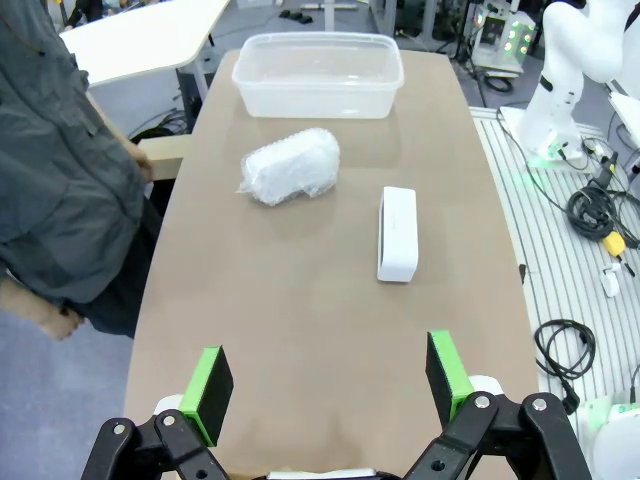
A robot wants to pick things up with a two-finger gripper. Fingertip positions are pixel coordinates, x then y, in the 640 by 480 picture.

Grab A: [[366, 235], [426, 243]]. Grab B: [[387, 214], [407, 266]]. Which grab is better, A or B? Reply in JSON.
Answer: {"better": "A", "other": "too_narrow"}

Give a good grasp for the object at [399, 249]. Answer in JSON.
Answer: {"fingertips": [[372, 233], [420, 241]]}

